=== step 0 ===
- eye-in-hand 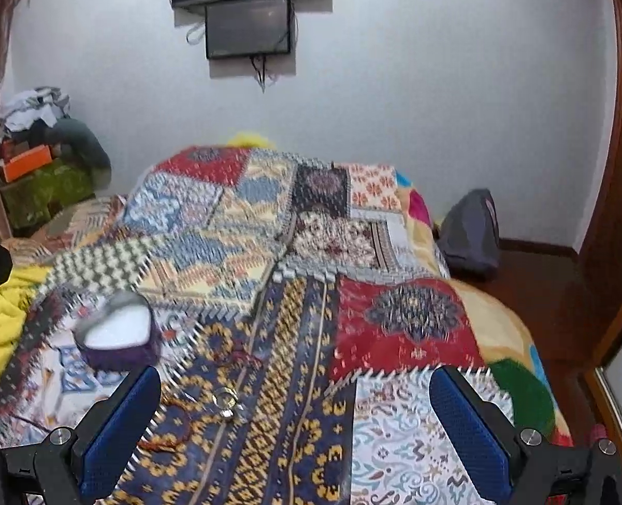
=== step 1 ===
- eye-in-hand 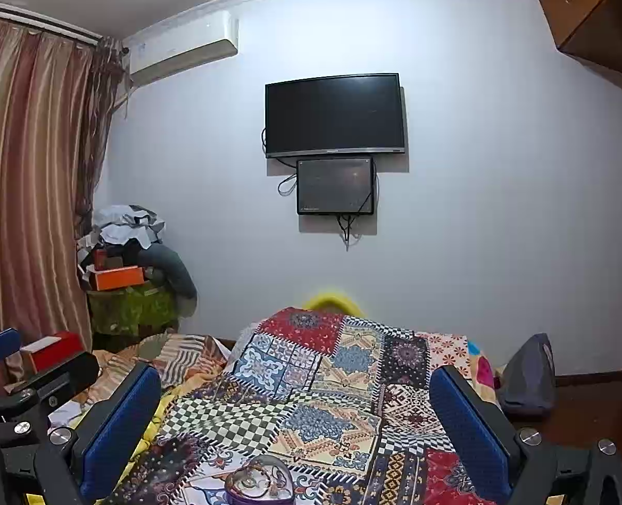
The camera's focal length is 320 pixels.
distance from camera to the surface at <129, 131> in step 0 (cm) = 149
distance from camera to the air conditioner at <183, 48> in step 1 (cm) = 165
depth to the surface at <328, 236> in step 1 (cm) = 171
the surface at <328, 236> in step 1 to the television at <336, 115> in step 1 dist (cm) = 64
